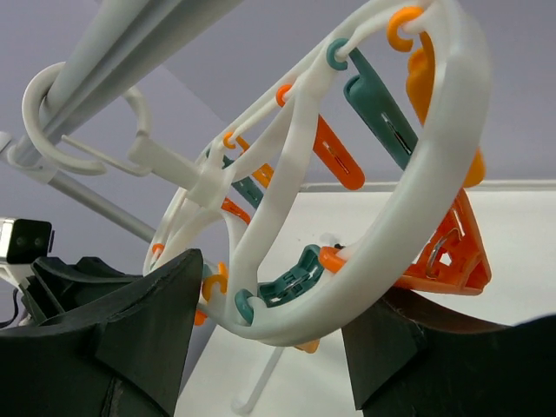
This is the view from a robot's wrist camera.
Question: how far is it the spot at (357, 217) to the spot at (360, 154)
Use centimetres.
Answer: around 13.0 centimeters

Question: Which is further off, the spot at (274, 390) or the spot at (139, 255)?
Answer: the spot at (139, 255)

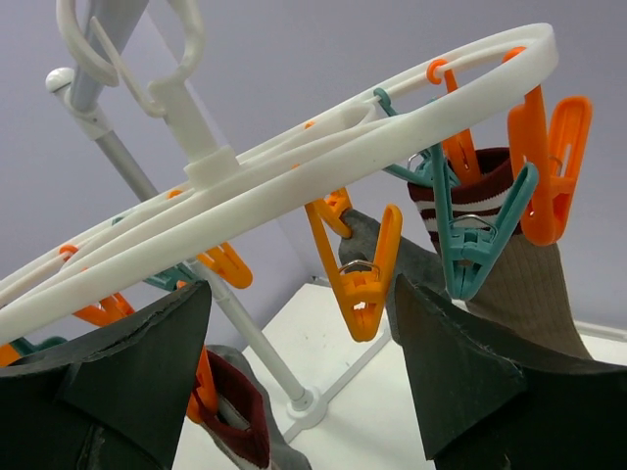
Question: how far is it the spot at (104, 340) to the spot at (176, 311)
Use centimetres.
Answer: around 2.7 centimeters

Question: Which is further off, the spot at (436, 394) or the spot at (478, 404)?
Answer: the spot at (436, 394)

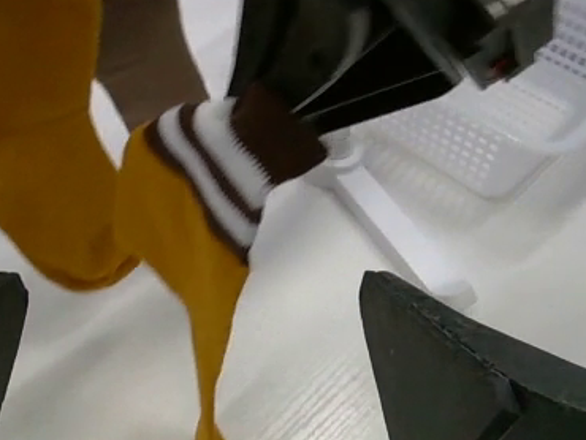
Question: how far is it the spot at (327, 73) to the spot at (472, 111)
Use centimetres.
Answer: around 40.4 centimeters

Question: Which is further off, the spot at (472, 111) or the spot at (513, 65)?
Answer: the spot at (472, 111)

